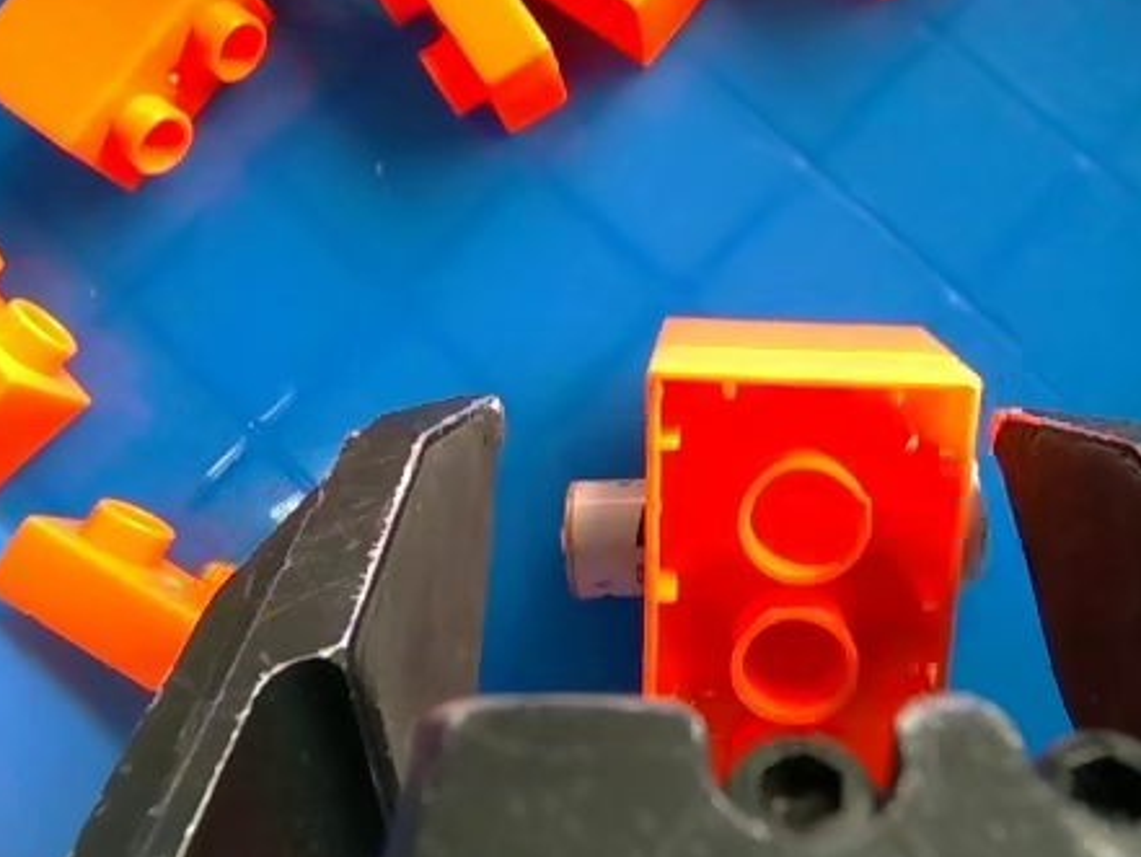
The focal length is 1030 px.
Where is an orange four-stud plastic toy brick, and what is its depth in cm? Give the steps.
Position in the image: (808, 446)
Endpoints: (648, 548), (963, 557)
Span in the image = √((963 − 648)² + (557 − 548)²) = 315 px
True span ≈ 3.0 cm
Distance from the camera = focal length × true span / span in the image = 1030 × 3.0 / 315 = 9.8 cm
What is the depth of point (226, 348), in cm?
12.6
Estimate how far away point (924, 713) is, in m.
0.06
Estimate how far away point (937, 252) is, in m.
0.13
